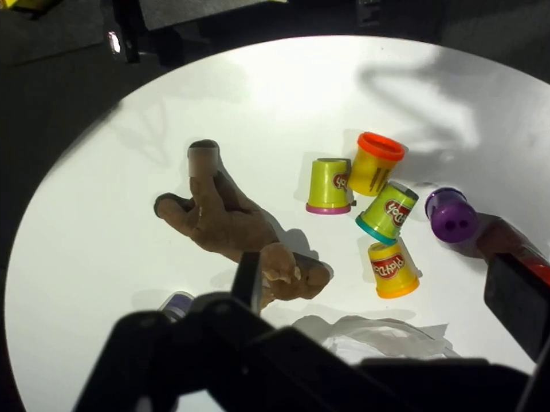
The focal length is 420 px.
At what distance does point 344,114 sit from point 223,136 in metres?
0.142

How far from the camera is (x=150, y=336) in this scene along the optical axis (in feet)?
0.337

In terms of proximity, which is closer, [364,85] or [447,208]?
[447,208]

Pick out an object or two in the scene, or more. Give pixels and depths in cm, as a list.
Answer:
- yellow tub (393, 272): 46.0 cm

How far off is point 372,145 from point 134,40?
260 mm

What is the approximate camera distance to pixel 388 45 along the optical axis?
426 millimetres

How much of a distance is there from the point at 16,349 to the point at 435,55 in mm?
729

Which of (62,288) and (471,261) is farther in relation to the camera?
(62,288)

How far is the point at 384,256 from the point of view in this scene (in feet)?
1.509

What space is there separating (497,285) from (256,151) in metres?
0.371

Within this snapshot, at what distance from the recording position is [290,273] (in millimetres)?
458

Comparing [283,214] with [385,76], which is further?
[283,214]

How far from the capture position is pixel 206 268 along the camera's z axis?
1.830 feet

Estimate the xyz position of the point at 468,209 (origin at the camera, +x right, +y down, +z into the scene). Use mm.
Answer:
(193, 3, 410)

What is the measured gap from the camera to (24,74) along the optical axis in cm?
132.0

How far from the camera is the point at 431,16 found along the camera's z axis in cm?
112.1

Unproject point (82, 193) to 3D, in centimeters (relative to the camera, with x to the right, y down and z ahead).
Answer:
(-24.9, -1.6, 56.1)

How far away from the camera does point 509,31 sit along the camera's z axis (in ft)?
3.603
